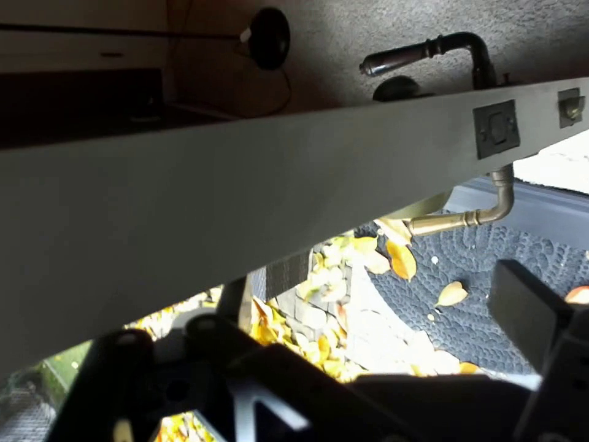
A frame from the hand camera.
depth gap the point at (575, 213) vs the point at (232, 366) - 111 centimeters.
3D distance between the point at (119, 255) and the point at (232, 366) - 4 centimeters.
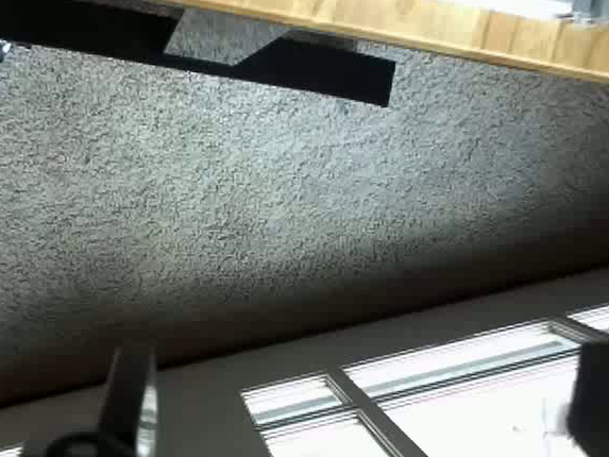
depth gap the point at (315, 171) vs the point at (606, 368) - 114 centimeters.
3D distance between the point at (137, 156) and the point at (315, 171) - 29 centimeters.
